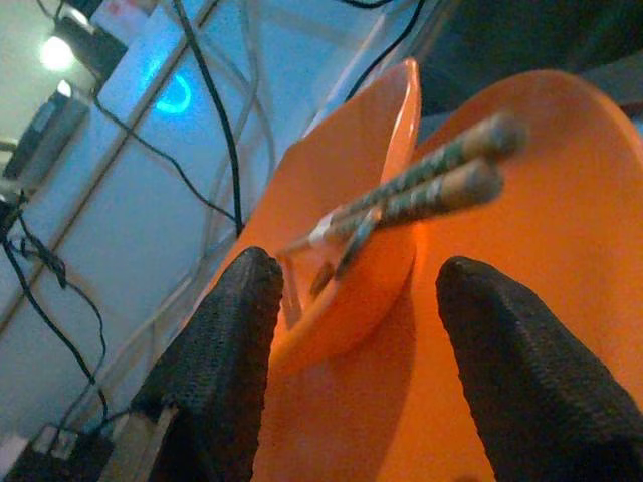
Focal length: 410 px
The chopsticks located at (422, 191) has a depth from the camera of 7.1 cm.
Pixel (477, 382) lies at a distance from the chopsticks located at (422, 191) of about 4.0 cm.
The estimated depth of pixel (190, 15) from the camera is 41.5 cm.
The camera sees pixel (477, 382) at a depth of 8.1 cm.
